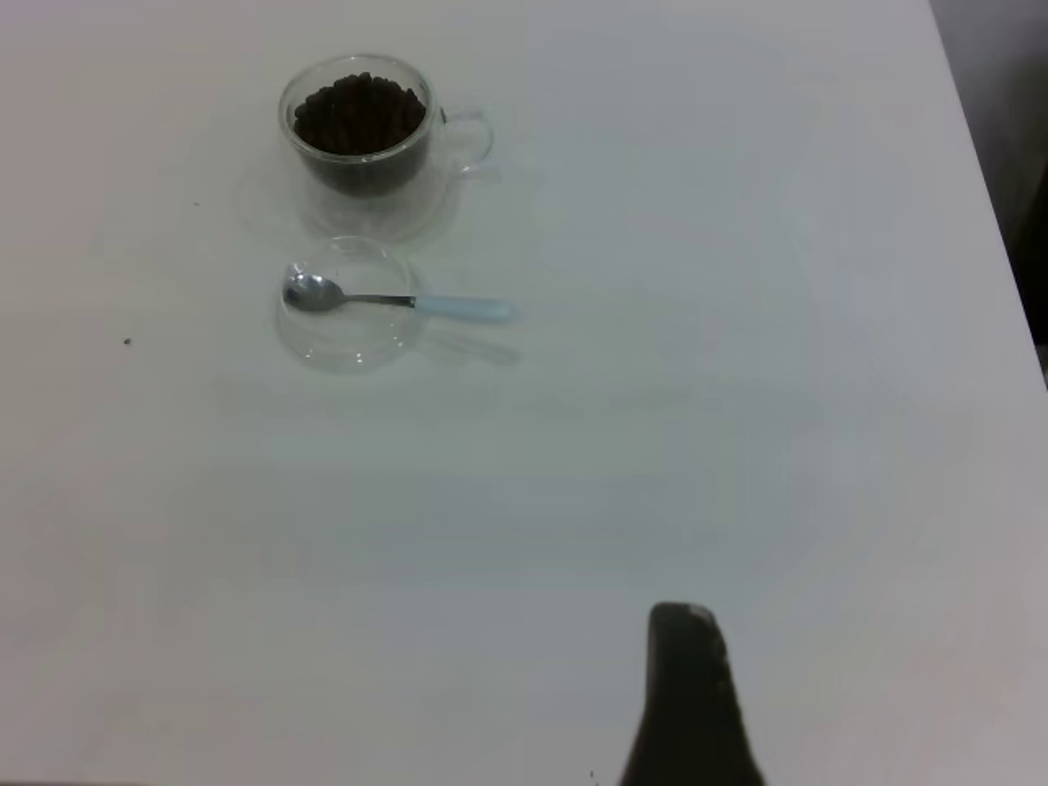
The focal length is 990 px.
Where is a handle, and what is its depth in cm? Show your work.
Location: (475, 310)
Edge pixels: (414, 307), (511, 311)
Span in the image = sqrt((511 - 414)^2 + (311 - 307)^2) = 97 px
Physical span ≈ 5.6 cm
Depth = focal length * physical span / span in the image = 990 * 5.6 / 97 = 57.2 cm
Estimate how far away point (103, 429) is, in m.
0.534
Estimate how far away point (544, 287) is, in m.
0.579
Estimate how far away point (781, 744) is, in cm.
44.6
